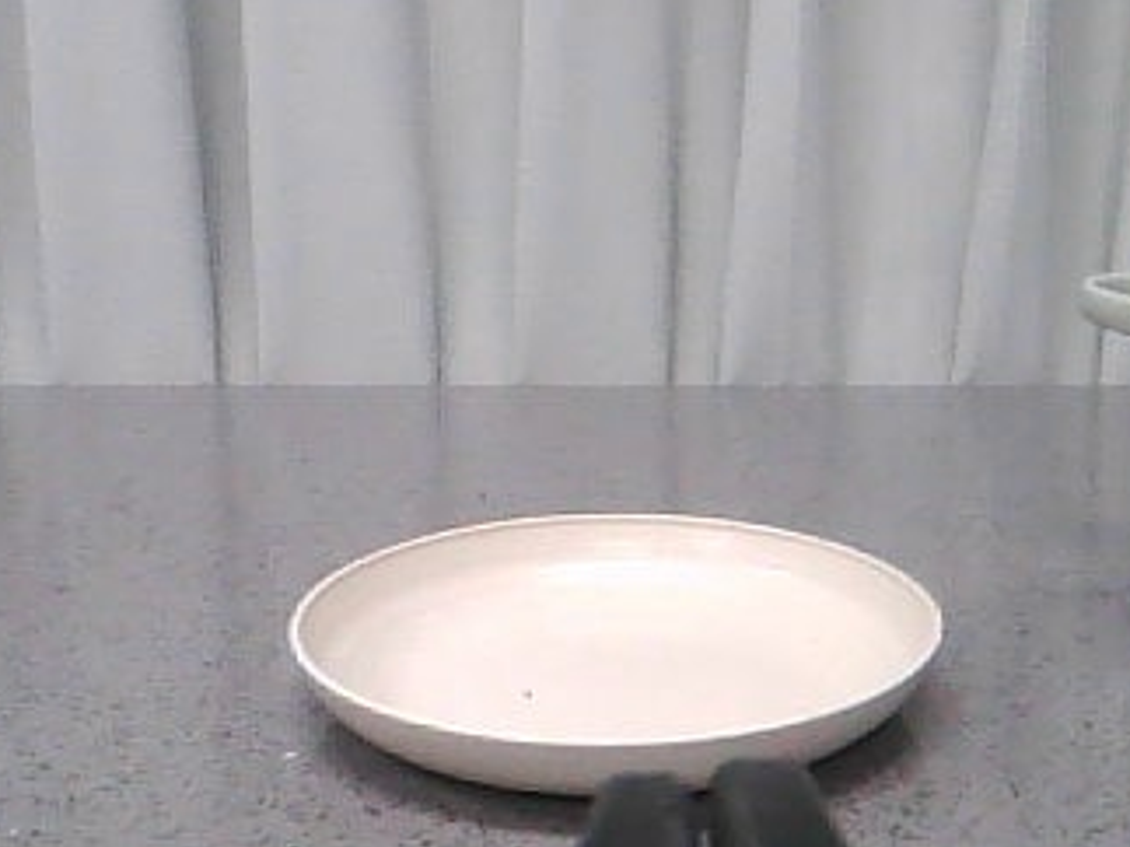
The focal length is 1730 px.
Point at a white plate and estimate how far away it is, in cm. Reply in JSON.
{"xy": [537, 652], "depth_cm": 54.9}
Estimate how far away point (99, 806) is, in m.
0.463
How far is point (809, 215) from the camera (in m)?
0.947
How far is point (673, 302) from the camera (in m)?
0.974
